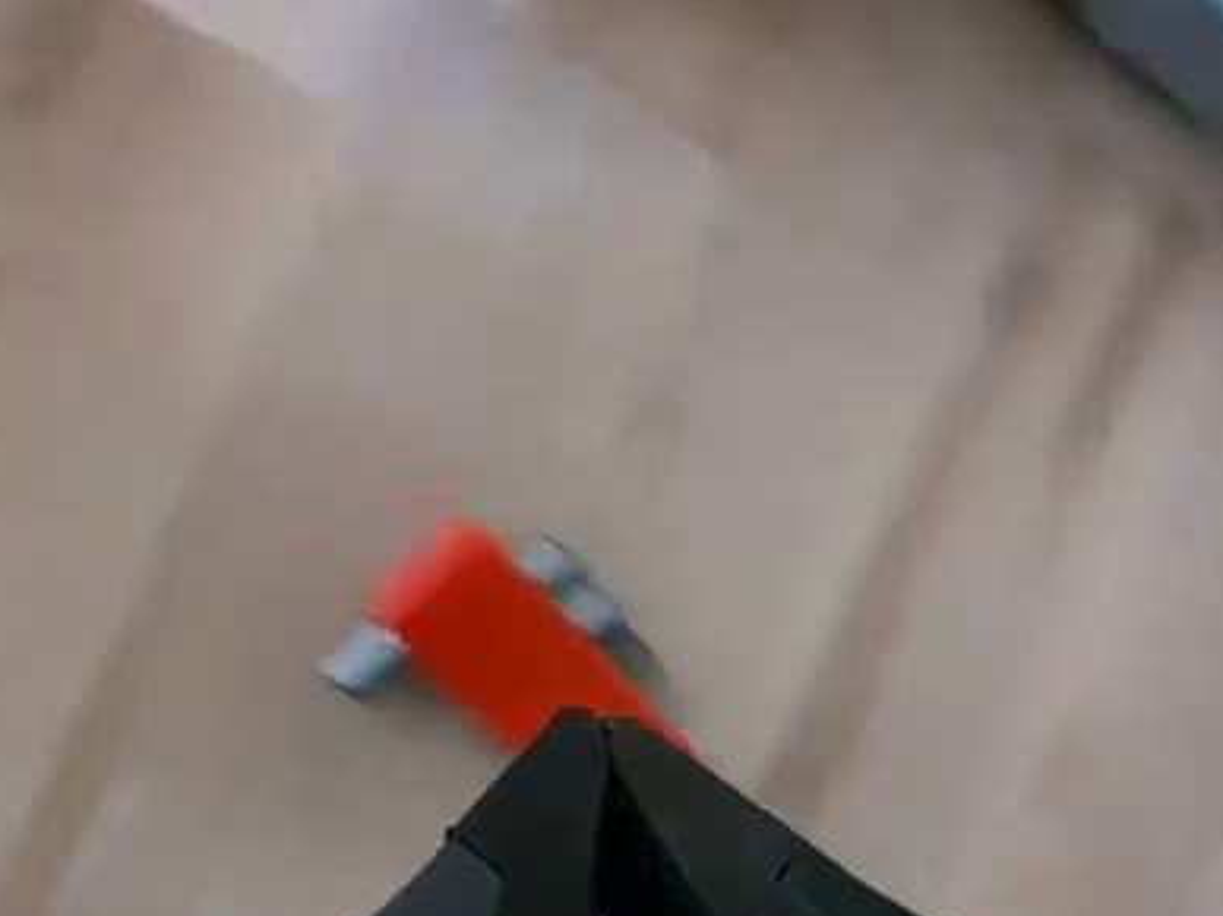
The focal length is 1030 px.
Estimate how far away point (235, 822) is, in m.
0.127
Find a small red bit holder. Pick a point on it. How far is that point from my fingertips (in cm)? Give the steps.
Where the fingertips would meet: at (590, 754), depth: about 11.0 cm
Small red bit holder: at (481, 623), depth: about 11.8 cm
Ahead = object depth - fingertip depth = 11.8 - 11.0 = 0.8 cm
Right of the fingertips: about -1.2 cm
Down from the fingertips: about -1.3 cm
Distance = sqrt(ahead^2 + right^2 + down^2) = sqrt(0.8^2 + (-1.2)^2 + (-1.3)^2) = 1.9 cm
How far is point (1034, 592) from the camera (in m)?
0.151
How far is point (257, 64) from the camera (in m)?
0.117
